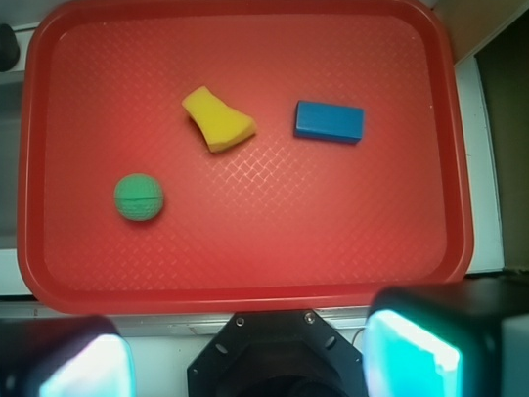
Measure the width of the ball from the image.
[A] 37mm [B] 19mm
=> A
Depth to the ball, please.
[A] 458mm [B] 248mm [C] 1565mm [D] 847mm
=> B
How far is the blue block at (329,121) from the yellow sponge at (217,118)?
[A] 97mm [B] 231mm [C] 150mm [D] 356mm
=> A
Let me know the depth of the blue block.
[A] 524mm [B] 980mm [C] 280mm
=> C
